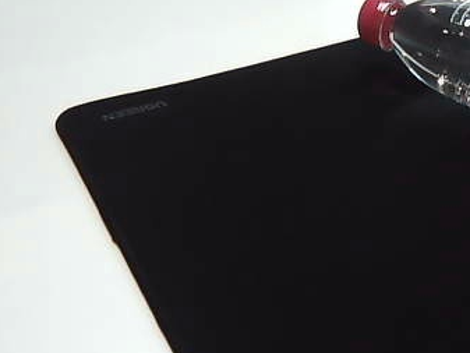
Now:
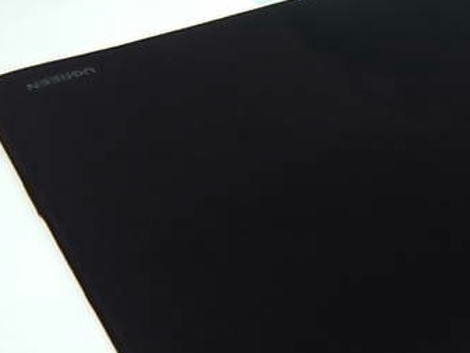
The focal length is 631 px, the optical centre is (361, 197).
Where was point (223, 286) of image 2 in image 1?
[283, 319]
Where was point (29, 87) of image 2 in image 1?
[105, 118]
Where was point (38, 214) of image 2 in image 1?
[112, 241]
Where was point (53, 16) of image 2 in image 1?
[127, 50]
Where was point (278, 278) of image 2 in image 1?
[335, 313]
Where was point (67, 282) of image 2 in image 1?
[138, 307]
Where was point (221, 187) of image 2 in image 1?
[281, 222]
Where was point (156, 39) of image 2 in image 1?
[222, 76]
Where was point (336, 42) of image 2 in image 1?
[392, 84]
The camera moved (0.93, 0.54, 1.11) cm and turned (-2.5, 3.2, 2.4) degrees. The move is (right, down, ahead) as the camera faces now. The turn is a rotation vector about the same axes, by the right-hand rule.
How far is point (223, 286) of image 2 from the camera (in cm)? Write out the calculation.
In image 1: (283, 319)
Lens distortion: small
Without the rotation = (283, 319) rotated by (2.5, -3.2, -2.4) degrees = (252, 295)
Disparity in x = 252 - 223 = 29 px
Pixels from centre = 252 - 361 = -109 px
Depth = (focal length * move right - pixels from centre * move ahead) / disparity = (631 * 0.93 - (-109) * 1.11) / 29 = (586.83 - (-120.99)) / 29 = 707.82 / 29 = 24.4 cm
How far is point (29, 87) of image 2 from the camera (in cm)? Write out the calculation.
In image 1: (105, 118)
Lens distortion: small
Without the rotation = (105, 118) rotated by (2.5, -3.2, -2.4) degrees = (57, 99)
Disparity in x = 57 - 29 = 28 px
Pixels from centre = 57 - 361 = -304 px
Depth = (focal length * move right - pixels from centre * move ahead) / disparity = (631 * 0.93 - (-304) * 1.11) / 28 = (586.83 - (-337.44)) / 28 = 924.27 / 28 = 33.0 cm
